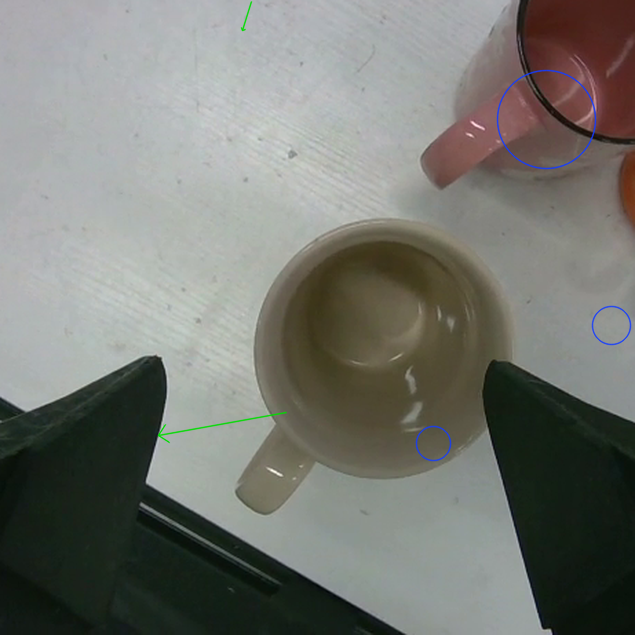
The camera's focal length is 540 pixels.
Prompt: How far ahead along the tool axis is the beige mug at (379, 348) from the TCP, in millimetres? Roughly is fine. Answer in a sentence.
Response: Depth-wise, along the approach, the beige mug at (379, 348) lies in front of the fingers by 106 millimeters.

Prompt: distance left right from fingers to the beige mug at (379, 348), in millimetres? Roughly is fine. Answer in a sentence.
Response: The off-center distance of the beige mug at (379, 348) from the gripper centerline is 29 millimeters right.

